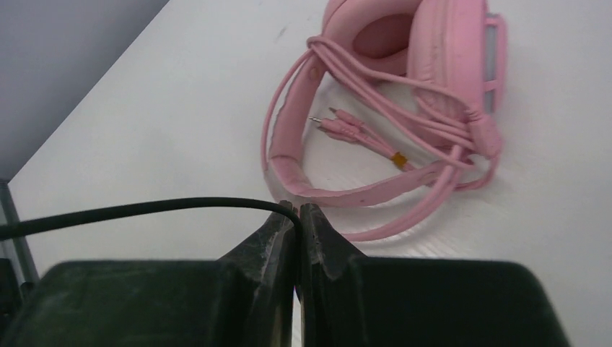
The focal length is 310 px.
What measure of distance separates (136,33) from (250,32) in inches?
11.04

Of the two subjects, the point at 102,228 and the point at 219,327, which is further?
the point at 102,228

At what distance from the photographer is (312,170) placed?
295 millimetres

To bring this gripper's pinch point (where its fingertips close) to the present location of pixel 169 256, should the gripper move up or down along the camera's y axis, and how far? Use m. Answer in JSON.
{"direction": "down", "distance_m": 0.069}

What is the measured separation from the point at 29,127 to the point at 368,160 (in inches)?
22.69

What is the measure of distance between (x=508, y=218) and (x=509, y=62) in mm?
136

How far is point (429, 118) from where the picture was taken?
19.6cm

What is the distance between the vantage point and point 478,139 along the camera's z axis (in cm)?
18.3

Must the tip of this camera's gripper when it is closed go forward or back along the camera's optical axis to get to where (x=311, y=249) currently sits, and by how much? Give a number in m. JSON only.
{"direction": "back", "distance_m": 0.060}

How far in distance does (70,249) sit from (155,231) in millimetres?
140

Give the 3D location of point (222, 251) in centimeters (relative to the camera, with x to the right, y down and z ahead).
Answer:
(-7.8, 7.6, 30.0)

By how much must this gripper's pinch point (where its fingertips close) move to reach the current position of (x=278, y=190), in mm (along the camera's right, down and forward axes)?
(-20, -2, 131)

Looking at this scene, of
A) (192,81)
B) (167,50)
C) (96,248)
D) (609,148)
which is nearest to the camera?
(609,148)

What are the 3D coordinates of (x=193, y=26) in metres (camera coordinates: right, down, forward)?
(-0.165, -0.217, 0.461)

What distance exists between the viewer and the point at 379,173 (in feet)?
0.882

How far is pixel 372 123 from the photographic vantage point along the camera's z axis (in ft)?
0.942

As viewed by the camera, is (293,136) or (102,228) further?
(102,228)

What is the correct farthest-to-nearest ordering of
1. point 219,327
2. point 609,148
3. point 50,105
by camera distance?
point 50,105 > point 609,148 > point 219,327

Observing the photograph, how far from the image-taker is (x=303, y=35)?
36.6cm

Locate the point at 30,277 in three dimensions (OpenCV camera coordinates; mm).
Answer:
(-352, 136, 397)

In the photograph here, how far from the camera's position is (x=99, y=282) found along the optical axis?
32 millimetres

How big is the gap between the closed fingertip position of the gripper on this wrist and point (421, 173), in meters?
0.102

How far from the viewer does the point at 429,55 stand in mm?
182

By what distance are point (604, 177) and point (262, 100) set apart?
301mm

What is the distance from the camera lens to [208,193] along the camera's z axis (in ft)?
1.093

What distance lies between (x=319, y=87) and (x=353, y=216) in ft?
0.477

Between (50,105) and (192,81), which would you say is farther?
(50,105)
